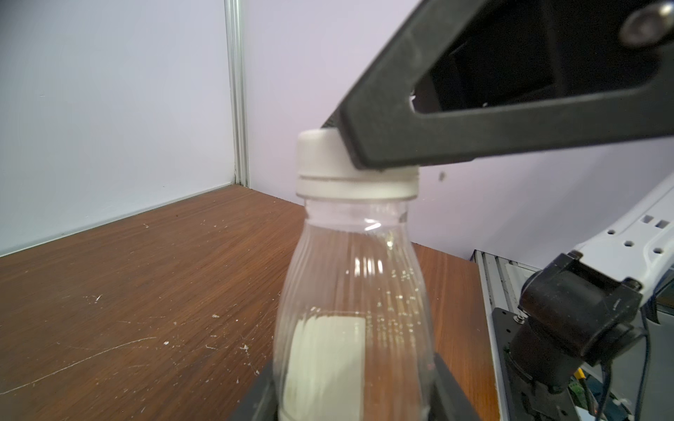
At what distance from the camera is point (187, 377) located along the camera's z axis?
249 mm

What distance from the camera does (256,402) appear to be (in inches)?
2.71

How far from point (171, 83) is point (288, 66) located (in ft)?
0.876

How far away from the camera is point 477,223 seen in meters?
0.548

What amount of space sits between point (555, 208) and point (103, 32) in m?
0.887

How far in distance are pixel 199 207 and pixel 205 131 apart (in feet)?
0.657

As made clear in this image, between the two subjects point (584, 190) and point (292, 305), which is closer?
point (292, 305)

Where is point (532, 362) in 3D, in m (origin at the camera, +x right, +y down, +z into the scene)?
(0.237, 0.152, 0.286)

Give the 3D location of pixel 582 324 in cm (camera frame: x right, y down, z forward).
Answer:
(23.3, 8.4, 22.3)

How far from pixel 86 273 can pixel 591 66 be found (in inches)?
21.21

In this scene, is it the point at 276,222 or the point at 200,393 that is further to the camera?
the point at 276,222

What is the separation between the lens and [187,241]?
0.452 meters

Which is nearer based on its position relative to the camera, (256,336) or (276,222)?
(256,336)

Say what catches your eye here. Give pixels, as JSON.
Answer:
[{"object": "plain bottle", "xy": [349, 277]}]

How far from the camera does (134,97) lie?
46.8cm

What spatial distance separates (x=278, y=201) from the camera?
26.57 inches

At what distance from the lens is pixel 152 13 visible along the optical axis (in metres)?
0.458

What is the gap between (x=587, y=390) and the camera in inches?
11.08
